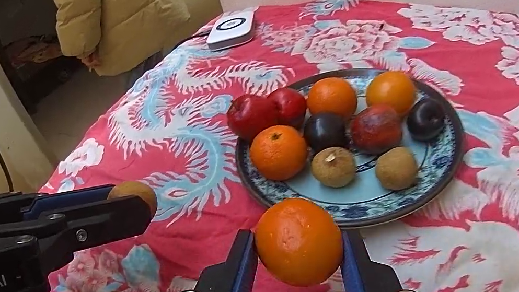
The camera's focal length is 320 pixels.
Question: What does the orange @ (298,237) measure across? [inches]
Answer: 1.3 in

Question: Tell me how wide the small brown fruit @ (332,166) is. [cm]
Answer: 2.4 cm

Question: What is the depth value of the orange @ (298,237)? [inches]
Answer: 4.1 in

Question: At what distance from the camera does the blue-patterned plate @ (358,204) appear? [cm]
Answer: 17.4 cm

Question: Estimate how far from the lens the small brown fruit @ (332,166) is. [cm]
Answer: 17.5 cm

